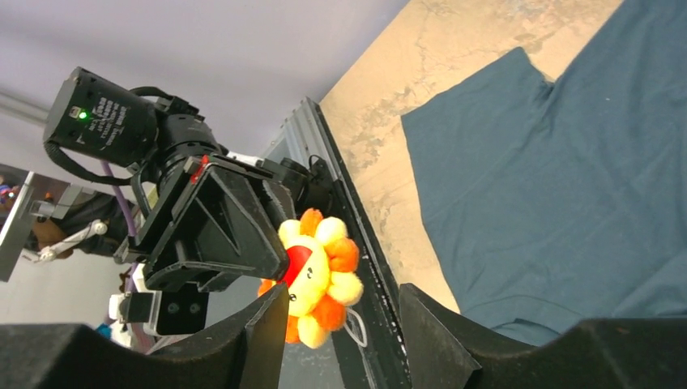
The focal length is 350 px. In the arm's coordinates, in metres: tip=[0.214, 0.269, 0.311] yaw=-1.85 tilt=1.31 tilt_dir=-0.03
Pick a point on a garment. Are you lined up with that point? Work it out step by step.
Garment: pixel (549, 161)
Spot straight below the gripper: (546, 336)
Gap right in the image: about 0.049 m
Gap up in the image: about 0.181 m
Image right, in the arm's axes = (cos(yaw), sin(yaw)) = (cos(-1.85), sin(-1.85)) = (-0.276, -0.961)
Image up, in the arm's axes = (-sin(yaw), cos(yaw)) = (0.961, -0.276)
Move = gap right * image right + gap up * image up = 0.049 * (-0.276, -0.961) + 0.181 * (0.961, -0.276) = (0.160, -0.097) m
Goal = tip + move = (0.214, 0.269) + (0.160, -0.097) = (0.374, 0.172) m
Distance to move = sqrt(0.160^2 + (-0.097)^2) = 0.187 m
Lined up (within 0.02 m)? 0.187 >= 0.02, so no
